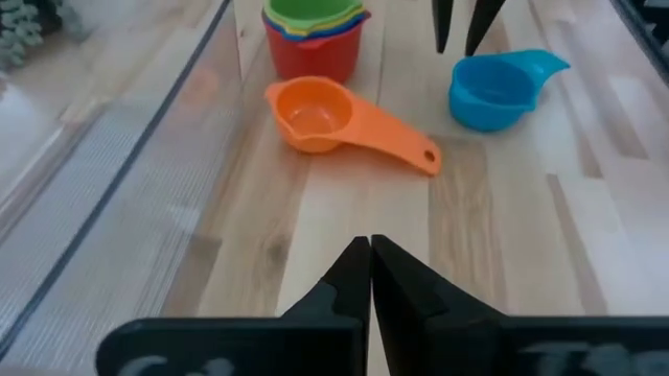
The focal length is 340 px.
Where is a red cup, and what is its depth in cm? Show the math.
Location: (324, 56)
Opposite edges: (271, 50), (359, 47)
Size in pixels = √((359 - 271)² + (50 - 47)²) = 88 px
Real size ≈ 7.2 cm
Depth = focal length · real size / size in pixels = 340 · 7.2 / 88 = 27.8 cm
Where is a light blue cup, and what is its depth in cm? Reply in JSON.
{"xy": [498, 83], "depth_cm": 28.0}
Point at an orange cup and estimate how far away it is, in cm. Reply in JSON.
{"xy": [326, 118], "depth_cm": 27.0}
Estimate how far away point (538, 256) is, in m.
0.212
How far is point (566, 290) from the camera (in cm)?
19.9
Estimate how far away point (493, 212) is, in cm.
22.9
